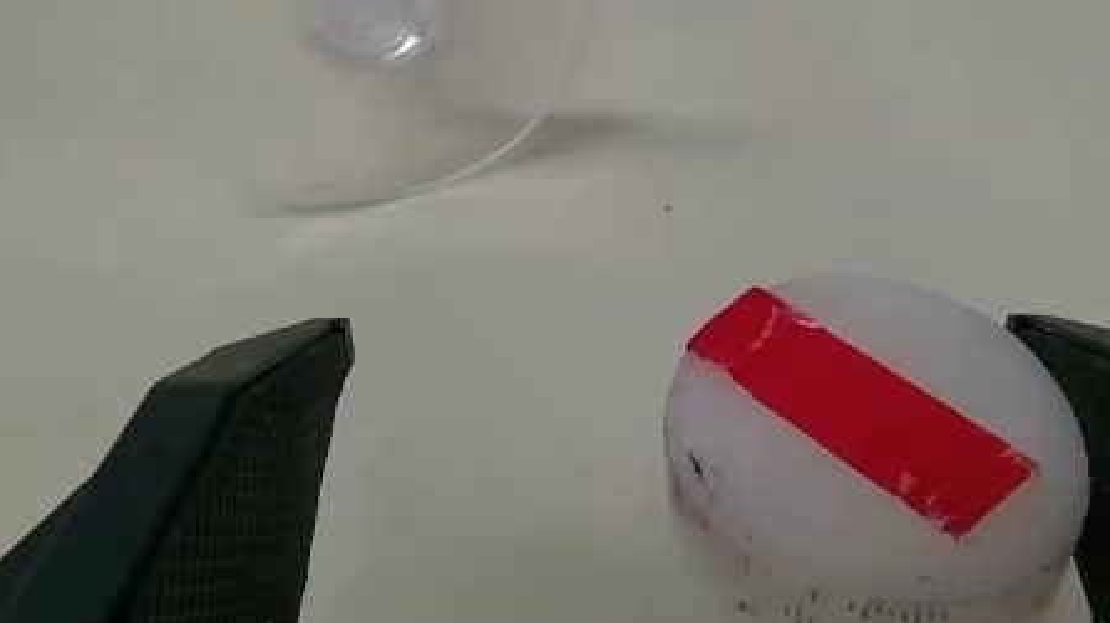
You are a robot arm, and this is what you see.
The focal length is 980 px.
what length is the red strip
No need to be exact.
3 centimetres

How far is the red strip from me, looking through this camera? No need to be exact.
8 centimetres

